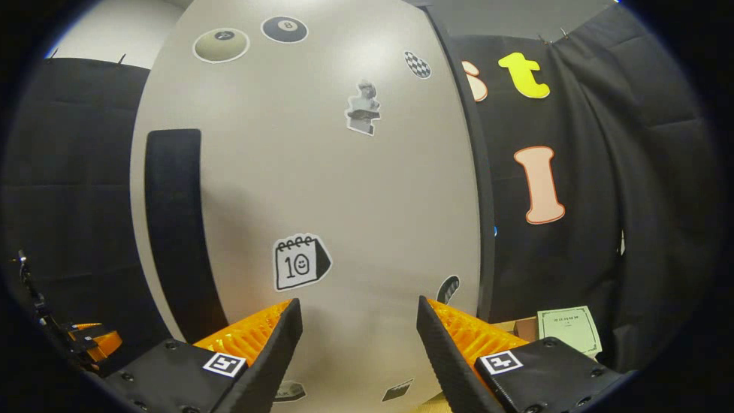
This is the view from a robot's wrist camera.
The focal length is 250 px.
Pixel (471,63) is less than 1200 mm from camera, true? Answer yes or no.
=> Yes.
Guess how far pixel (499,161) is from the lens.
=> 690 mm.
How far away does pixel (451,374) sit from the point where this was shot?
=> 71 mm.
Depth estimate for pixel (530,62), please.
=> 703 mm.
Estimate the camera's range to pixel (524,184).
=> 661 mm.
